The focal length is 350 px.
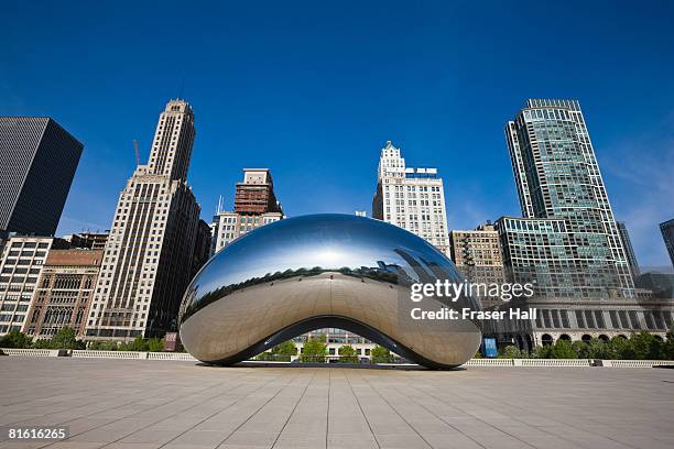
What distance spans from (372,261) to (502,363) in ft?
74.1

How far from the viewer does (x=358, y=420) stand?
5234 mm

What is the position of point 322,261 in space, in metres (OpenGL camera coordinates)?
(-0.50, -1.25, -11.71)

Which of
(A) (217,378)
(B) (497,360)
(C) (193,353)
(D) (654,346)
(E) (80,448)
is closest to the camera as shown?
(E) (80,448)

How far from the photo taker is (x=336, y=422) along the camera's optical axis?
5141 millimetres

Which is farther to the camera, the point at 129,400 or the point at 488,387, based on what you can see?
the point at 488,387

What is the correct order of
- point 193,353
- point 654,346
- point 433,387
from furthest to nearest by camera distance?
point 654,346 → point 193,353 → point 433,387

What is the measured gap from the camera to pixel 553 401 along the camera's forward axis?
25.0ft

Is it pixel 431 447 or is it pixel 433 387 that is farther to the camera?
pixel 433 387

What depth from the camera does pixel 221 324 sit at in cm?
1222

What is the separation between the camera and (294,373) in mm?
13711

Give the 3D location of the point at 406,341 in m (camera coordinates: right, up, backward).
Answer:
(2.53, -4.24, -12.49)

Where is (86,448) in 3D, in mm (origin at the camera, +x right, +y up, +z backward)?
(-2595, -2321, -3582)

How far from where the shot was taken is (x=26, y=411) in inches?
211

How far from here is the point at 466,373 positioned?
1451 centimetres

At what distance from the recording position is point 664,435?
4602mm

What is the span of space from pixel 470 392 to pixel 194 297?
9619 mm

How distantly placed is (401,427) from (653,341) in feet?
164

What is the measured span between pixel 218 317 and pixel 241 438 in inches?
335

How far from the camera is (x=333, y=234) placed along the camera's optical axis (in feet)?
40.4

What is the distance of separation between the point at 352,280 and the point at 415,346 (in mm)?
3715

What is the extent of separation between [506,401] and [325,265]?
6295 millimetres

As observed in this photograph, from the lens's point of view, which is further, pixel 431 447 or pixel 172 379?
pixel 172 379
